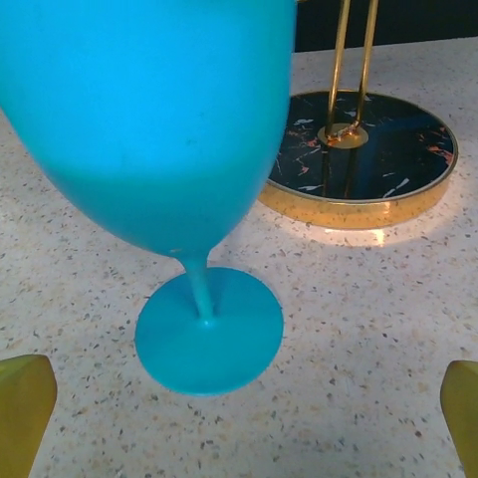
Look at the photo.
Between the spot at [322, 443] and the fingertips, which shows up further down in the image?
In the image, the spot at [322, 443] appears further down.
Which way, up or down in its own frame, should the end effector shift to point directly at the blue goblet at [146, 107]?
In the gripper's frame, the vertical direction toward the blue goblet at [146, 107] is up.
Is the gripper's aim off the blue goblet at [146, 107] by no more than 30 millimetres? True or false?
False.
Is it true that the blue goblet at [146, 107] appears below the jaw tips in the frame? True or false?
False.
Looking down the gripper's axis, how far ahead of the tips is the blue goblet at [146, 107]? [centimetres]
The approach-axis offset between the TCP and the blue goblet at [146, 107] is 1.3 centimetres.
